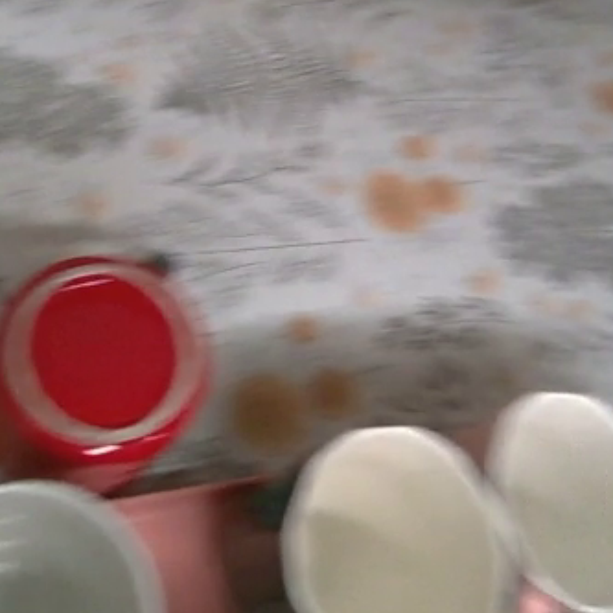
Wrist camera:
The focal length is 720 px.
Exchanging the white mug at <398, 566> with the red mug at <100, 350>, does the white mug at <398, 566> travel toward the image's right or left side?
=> left
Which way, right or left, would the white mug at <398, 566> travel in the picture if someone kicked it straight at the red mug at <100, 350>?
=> left
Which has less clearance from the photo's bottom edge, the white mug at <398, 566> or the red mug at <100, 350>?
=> the white mug
